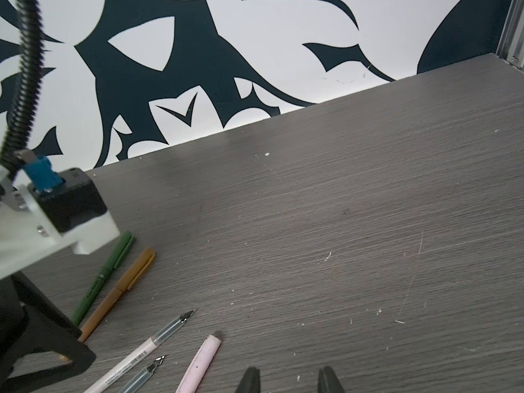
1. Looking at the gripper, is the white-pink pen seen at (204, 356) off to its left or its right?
Left
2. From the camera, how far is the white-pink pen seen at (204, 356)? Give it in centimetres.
Roughly 23.5 cm
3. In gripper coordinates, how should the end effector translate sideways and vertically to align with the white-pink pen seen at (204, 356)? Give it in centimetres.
7.5 cm to the left; 11.3 cm down
